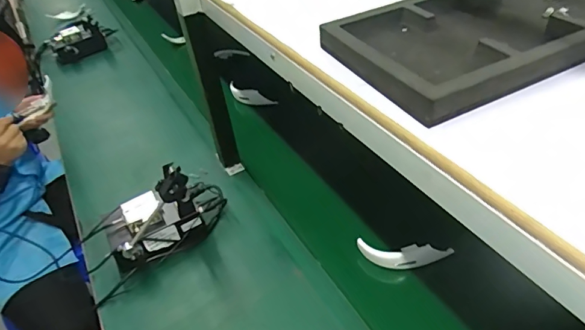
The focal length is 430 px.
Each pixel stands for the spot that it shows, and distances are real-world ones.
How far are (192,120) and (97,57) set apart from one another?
57.9 cm

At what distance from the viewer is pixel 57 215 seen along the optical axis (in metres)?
1.268

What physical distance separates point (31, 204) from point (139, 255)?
1.970 feet

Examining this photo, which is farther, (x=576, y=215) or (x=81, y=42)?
(x=81, y=42)

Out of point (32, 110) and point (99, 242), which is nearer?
point (99, 242)

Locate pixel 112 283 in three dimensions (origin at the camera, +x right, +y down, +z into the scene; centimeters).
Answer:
(-35.9, 23.5, 90.2)

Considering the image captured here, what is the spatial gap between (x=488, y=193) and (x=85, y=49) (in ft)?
5.656

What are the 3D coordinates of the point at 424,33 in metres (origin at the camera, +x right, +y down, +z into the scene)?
(0.174, -0.173, 0.552)

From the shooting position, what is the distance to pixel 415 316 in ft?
2.869

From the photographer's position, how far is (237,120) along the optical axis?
1354mm

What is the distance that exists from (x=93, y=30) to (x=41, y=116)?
2.317 ft

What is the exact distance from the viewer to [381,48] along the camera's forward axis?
0.508 meters

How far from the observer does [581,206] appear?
0.524 m

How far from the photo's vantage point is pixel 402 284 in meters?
0.876

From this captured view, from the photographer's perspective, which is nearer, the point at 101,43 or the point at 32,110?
the point at 32,110

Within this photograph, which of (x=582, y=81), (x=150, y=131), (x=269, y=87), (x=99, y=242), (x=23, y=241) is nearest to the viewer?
(x=582, y=81)

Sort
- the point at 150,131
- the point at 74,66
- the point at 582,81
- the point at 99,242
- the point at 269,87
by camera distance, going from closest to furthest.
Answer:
the point at 582,81, the point at 99,242, the point at 269,87, the point at 150,131, the point at 74,66

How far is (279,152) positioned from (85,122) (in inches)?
26.13

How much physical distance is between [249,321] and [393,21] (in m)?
0.557

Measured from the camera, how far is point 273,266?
2.880 ft

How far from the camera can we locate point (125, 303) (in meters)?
0.844

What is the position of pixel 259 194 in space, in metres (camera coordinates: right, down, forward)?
(-0.077, 0.069, 1.055)

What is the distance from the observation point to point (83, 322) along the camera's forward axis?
4.106 ft
